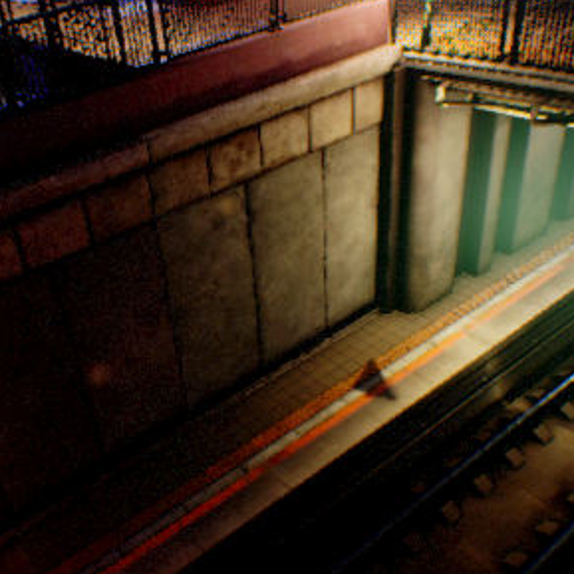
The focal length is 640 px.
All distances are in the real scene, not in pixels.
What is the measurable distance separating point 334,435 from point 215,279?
3.94 metres

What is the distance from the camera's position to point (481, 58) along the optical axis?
12.0m

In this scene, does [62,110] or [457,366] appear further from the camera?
[457,366]

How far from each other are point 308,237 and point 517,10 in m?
5.41

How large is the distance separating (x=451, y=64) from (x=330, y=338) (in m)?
6.46

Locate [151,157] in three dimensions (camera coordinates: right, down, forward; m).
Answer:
(-2.21, -2.08, 9.99)

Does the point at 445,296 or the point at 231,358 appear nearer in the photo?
the point at 231,358

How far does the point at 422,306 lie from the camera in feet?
53.6

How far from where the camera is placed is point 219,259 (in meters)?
12.2

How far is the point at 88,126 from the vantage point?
30.8 ft

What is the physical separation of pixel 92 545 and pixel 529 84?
10.9m

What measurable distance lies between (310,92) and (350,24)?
169cm

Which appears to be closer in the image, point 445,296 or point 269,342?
point 269,342

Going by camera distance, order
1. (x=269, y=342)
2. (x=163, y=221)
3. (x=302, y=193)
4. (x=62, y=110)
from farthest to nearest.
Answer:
(x=269, y=342) → (x=302, y=193) → (x=163, y=221) → (x=62, y=110)

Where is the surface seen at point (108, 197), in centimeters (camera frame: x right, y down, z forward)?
(-291, -145, 990)

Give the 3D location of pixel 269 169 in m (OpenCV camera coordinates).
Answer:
(-0.41, -2.23, 12.18)

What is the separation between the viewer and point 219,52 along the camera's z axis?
34.8 ft

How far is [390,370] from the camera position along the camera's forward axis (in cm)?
1463

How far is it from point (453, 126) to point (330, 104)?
3.10 m

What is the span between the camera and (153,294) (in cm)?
1140

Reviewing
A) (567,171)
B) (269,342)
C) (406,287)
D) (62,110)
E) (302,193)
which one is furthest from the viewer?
(567,171)

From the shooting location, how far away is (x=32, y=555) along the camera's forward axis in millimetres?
10739

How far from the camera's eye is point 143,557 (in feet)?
35.3
